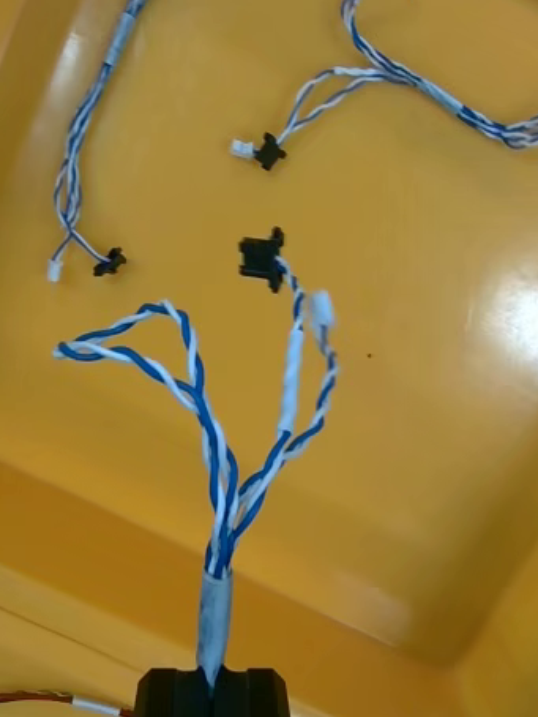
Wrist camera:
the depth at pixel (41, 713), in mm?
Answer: Roughly 285 mm.
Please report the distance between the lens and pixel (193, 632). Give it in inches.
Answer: Somewhere near 9.0 in.
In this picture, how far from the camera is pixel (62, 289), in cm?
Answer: Close to 25.4 cm.
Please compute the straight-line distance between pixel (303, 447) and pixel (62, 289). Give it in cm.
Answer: It's about 12.3 cm.
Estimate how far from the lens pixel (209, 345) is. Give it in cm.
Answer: 26.4 cm.
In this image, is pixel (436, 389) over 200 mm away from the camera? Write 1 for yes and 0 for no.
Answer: 1
